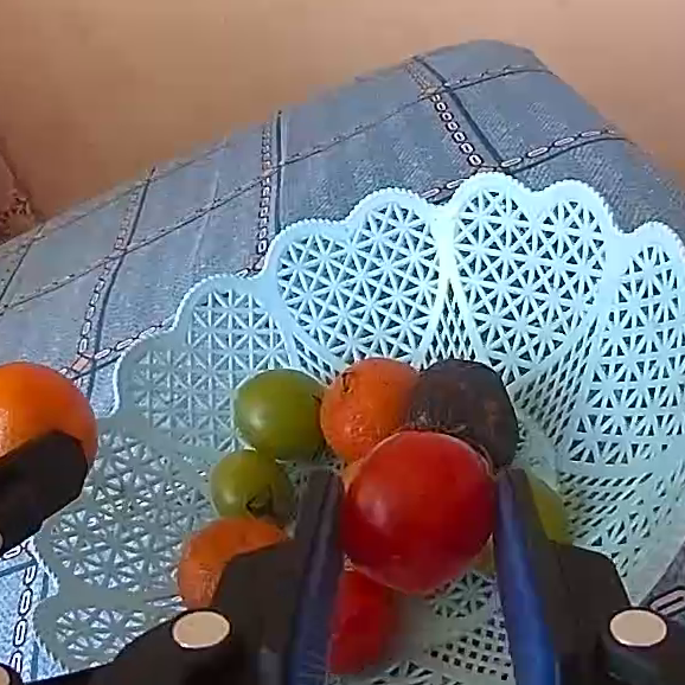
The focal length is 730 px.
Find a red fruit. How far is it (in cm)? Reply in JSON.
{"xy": [417, 505], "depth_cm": 11.2}
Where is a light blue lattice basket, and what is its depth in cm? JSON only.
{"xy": [601, 333], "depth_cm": 22.7}
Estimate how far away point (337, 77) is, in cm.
119.2
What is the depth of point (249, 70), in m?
1.166
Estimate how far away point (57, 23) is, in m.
1.068
